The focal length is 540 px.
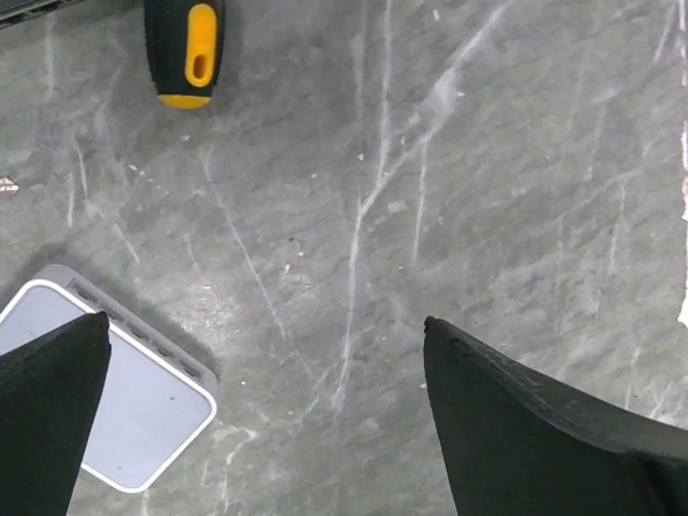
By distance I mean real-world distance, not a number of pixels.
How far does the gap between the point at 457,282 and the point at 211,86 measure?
0.15 m

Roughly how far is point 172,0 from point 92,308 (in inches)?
5.08

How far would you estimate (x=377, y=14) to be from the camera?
0.23 meters

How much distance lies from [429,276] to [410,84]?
9.1 cm

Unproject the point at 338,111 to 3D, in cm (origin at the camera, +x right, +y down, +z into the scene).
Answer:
(-0.3, -6.5, 24.2)

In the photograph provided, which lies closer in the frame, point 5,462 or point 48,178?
point 5,462

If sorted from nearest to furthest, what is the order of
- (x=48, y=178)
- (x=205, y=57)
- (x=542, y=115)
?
(x=205, y=57), (x=48, y=178), (x=542, y=115)

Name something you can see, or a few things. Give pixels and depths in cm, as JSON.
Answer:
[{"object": "white box", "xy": [132, 422], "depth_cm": 24.3}]

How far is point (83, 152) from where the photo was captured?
0.739 feet

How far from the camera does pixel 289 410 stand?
0.927 ft

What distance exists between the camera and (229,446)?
28.2cm

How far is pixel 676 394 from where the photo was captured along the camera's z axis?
327 millimetres

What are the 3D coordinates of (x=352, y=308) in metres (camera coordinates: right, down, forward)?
(0.004, 0.025, 0.272)

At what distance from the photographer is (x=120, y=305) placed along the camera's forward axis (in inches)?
9.68

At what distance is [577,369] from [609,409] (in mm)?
238

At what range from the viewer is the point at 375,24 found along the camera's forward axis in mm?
235

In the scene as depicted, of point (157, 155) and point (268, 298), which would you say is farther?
point (268, 298)

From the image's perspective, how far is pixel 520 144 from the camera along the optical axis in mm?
264
